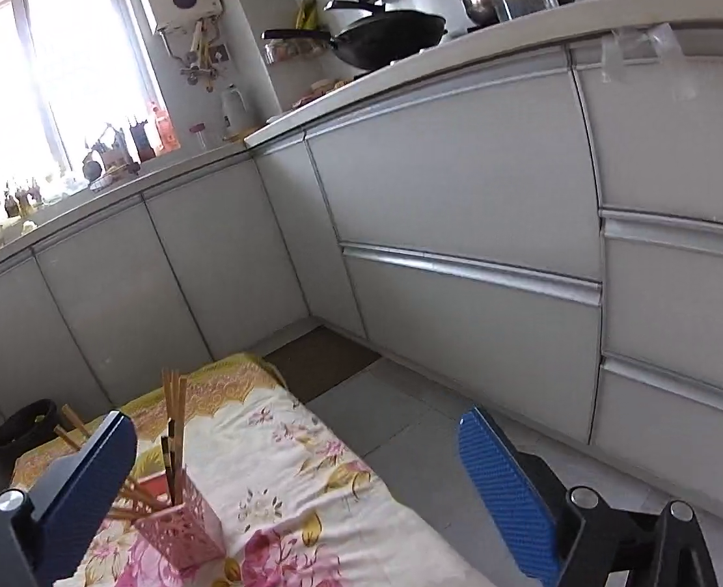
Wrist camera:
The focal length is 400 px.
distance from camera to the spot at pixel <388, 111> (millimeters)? Somewhere near 703 millimeters.
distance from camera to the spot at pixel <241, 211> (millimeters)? Somewhere near 1303 millimeters.
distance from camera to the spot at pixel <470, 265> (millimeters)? Somewhere near 730 millimeters.
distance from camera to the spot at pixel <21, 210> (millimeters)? Somewhere near 1250 millimeters.
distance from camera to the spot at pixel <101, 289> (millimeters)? Somewhere near 1073 millimeters.
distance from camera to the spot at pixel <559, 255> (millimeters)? Somewhere near 553 millimeters.
